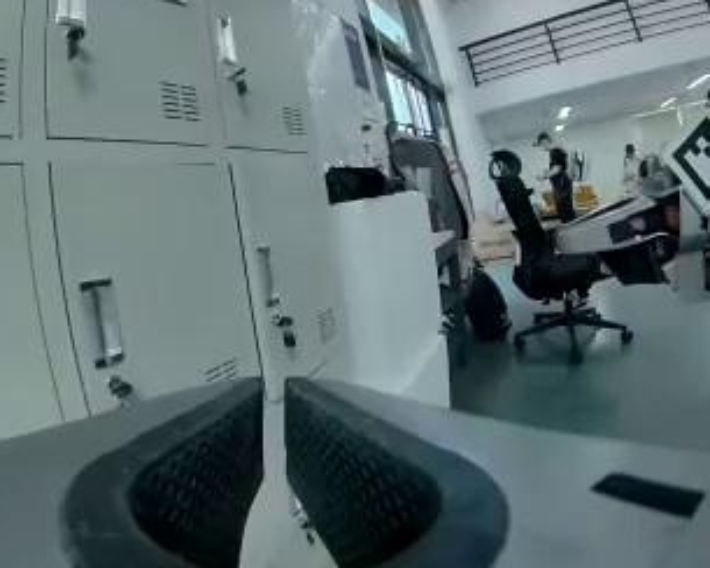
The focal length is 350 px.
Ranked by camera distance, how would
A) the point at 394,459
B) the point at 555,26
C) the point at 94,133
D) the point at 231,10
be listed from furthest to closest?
the point at 555,26, the point at 231,10, the point at 94,133, the point at 394,459

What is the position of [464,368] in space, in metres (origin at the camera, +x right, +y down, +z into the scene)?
(0.644, 0.503, 2.131)

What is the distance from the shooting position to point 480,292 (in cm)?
243.2

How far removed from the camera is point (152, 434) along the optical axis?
0.072 meters

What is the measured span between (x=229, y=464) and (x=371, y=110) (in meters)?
2.370

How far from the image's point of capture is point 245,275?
585mm

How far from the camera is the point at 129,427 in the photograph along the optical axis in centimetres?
7.2

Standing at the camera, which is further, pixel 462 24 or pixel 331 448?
pixel 462 24

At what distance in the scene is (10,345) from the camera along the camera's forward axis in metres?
0.273

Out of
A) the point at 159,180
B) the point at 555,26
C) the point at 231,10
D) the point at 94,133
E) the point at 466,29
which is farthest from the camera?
the point at 466,29

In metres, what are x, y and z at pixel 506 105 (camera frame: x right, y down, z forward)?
(2.732, -2.915, 5.551)

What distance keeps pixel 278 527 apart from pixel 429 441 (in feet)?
2.471

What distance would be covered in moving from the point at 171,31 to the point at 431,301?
44.16 inches

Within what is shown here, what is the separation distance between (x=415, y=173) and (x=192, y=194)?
2.100 m

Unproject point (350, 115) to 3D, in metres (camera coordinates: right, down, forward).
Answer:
(0.001, -0.540, 1.058)

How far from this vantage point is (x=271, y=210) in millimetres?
644

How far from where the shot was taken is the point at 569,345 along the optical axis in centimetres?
212.3

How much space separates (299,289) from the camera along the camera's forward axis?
714 mm

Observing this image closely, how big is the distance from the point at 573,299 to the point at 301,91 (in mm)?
2087

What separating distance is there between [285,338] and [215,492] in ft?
1.757

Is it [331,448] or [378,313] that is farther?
[378,313]

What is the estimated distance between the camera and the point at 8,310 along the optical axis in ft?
0.887
